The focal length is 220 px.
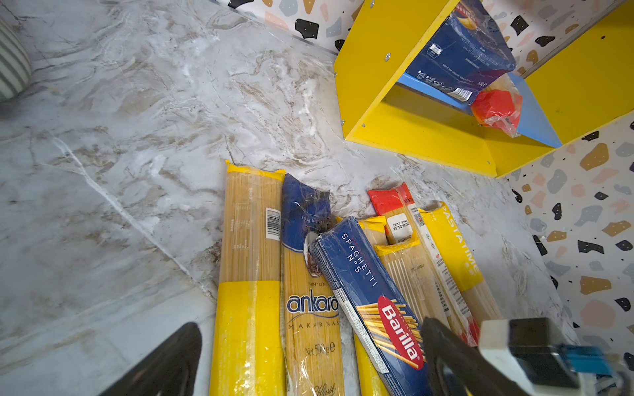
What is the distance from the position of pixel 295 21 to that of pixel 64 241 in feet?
1.81

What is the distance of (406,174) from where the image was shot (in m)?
0.47

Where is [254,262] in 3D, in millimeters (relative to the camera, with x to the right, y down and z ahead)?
(-68, 57, 255)

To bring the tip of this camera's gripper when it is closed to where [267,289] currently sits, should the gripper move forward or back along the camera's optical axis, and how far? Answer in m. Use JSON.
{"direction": "forward", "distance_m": 0.156}

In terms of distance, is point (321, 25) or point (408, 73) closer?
point (408, 73)

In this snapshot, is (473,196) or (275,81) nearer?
(275,81)

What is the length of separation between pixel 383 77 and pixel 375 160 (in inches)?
5.83

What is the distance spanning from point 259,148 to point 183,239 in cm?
16.4

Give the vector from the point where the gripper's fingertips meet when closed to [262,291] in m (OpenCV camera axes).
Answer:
(-0.055, 0.034, 0.153)

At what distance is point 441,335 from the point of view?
8.1 cm

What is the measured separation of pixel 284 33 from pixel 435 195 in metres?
0.48

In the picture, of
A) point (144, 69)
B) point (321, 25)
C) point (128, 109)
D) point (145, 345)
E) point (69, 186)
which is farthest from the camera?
point (321, 25)

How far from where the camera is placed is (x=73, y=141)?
0.829ft

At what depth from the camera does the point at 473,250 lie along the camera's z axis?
472mm

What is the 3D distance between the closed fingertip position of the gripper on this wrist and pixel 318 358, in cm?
18.0

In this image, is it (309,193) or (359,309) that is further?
(309,193)

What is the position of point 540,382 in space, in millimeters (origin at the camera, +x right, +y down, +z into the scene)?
(161, 114, 157)

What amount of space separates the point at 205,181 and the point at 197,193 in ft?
0.07

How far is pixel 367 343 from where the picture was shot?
25.5cm

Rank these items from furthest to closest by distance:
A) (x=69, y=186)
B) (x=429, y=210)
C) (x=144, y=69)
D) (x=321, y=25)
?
1. (x=321, y=25)
2. (x=429, y=210)
3. (x=144, y=69)
4. (x=69, y=186)

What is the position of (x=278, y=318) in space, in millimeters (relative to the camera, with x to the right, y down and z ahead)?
(-38, 114, 248)

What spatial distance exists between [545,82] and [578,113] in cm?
11.0

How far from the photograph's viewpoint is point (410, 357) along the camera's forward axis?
0.25m

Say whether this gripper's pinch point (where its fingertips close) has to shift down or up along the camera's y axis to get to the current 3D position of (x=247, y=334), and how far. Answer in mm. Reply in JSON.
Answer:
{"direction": "down", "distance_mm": 69}

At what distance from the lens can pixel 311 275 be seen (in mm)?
277

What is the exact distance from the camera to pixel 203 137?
12.51 inches

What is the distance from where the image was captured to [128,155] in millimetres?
269
